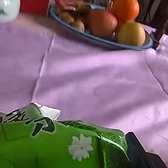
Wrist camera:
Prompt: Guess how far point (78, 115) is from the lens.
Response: 0.23 m.

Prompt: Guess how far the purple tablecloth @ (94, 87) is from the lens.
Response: 0.28 m.

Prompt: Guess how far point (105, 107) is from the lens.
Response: 0.25 m.

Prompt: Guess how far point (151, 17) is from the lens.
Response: 2.16 m.

